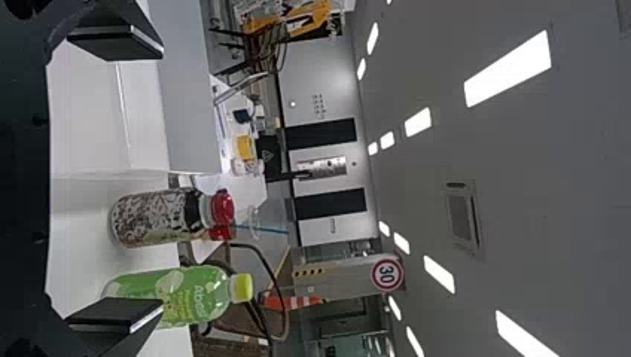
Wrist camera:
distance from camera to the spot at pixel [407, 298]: 6.59 meters
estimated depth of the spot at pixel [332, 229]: 8.67 meters
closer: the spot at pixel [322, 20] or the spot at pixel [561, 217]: the spot at pixel [561, 217]
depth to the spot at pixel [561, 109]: 2.16 meters
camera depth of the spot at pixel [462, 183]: 3.70 meters
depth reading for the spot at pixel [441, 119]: 4.03 meters
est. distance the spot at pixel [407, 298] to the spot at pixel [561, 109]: 5.32 meters
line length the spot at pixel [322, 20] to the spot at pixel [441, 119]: 2.85 meters
